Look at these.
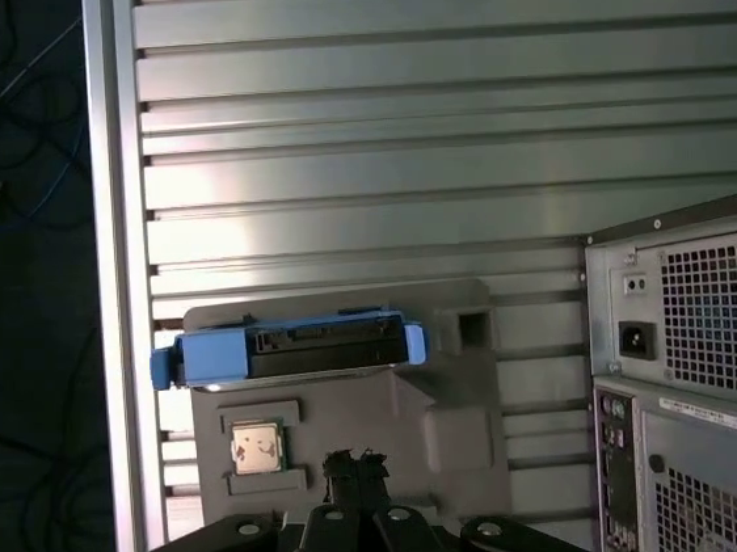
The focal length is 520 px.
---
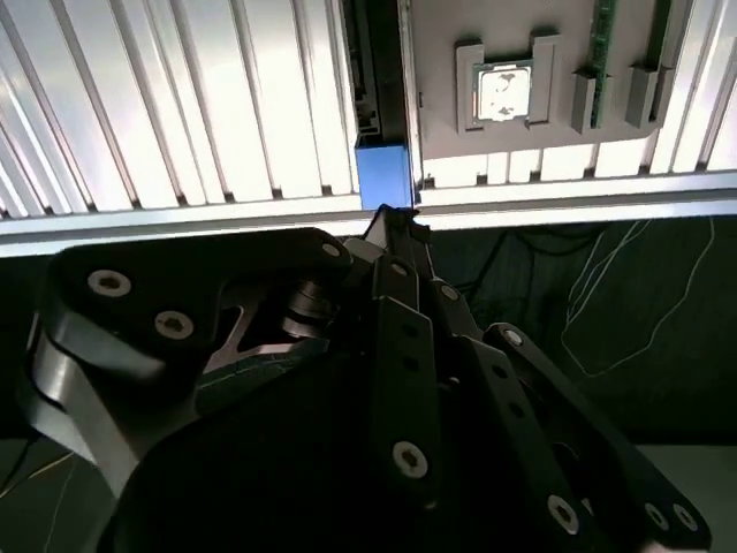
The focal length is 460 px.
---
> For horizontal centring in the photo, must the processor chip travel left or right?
Left.
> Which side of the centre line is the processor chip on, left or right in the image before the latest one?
Left.
